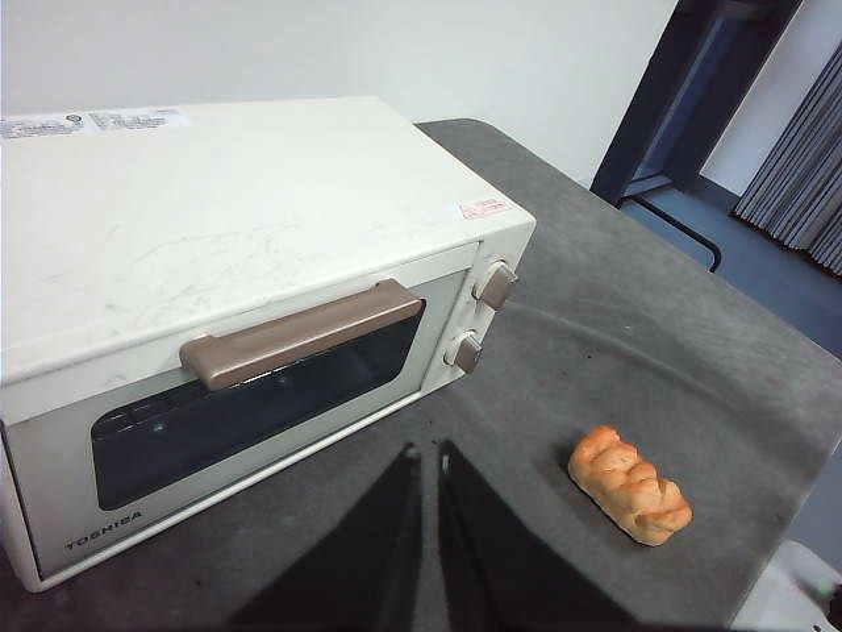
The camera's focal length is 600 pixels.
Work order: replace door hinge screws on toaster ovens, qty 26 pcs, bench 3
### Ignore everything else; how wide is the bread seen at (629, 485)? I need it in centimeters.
It measures about 5.7cm.

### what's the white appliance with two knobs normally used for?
baking or toasting food

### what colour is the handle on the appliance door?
The door handle is brown.

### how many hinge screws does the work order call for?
26 pcs

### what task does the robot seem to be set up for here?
It looks like a task of putting the bread into the toaster oven.

